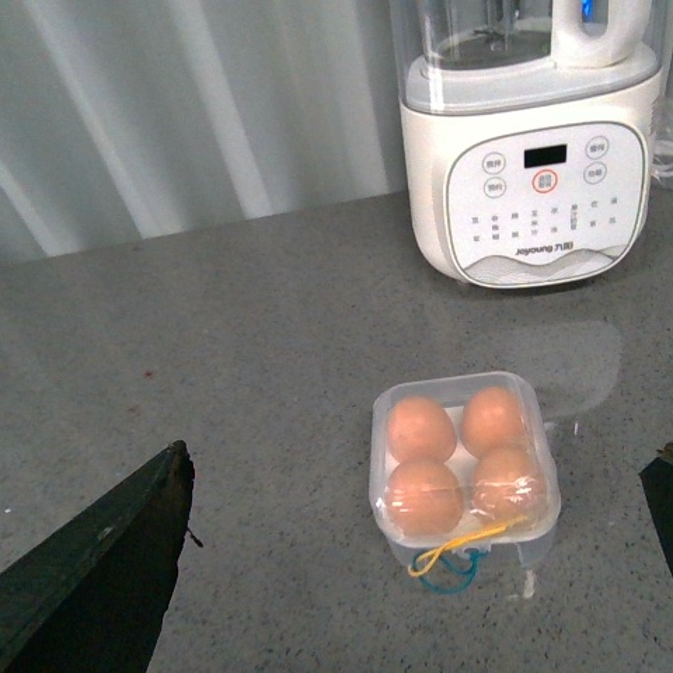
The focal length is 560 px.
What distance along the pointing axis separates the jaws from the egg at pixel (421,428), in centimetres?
17.8 centimetres
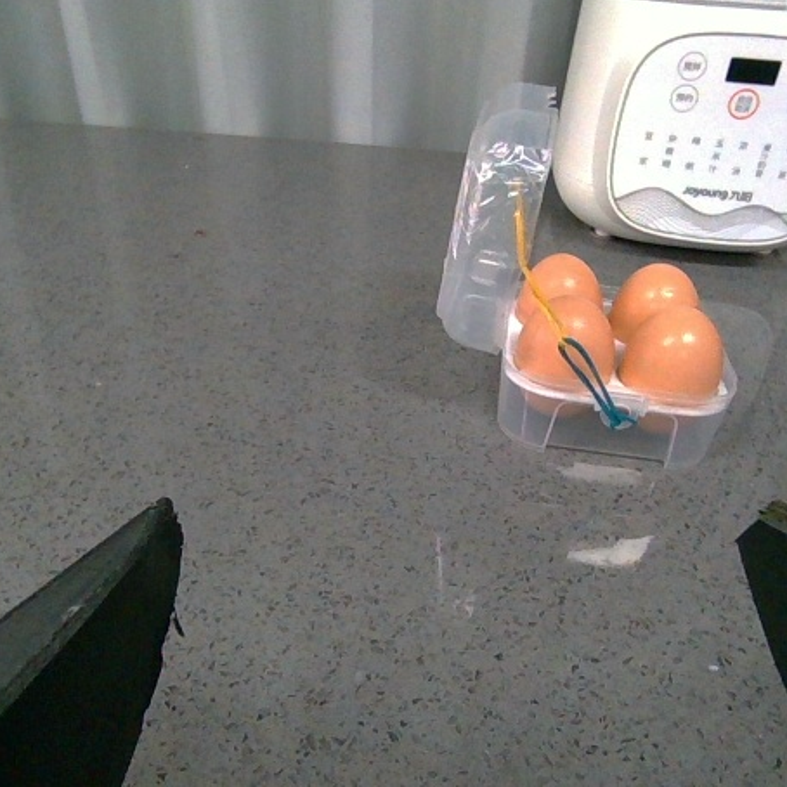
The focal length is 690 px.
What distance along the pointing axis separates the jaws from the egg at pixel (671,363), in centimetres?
17.3 centimetres
